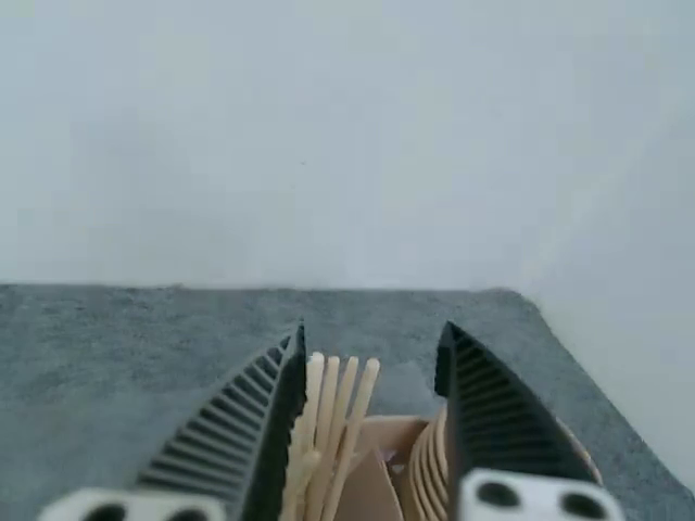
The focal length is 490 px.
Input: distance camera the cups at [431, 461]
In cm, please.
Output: 19.9 cm
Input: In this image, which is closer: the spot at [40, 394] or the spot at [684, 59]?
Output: the spot at [40, 394]
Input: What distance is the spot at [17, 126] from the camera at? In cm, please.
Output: 30.5 cm
